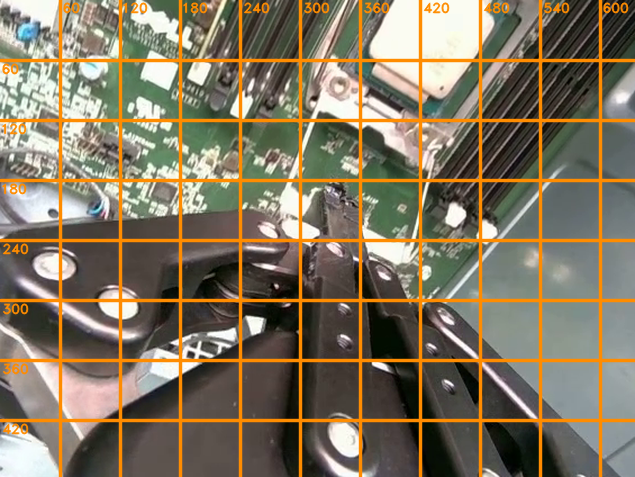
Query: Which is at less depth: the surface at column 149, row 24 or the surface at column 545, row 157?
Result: the surface at column 149, row 24
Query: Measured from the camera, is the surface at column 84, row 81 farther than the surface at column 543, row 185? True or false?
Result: false
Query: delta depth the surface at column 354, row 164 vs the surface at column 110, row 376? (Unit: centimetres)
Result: 15.4 centimetres
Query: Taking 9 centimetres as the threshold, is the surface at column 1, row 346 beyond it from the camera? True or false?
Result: false
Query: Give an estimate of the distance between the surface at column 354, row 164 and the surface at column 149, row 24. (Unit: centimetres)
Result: 11.0 centimetres
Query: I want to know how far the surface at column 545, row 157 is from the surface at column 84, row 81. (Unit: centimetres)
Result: 22.2 centimetres
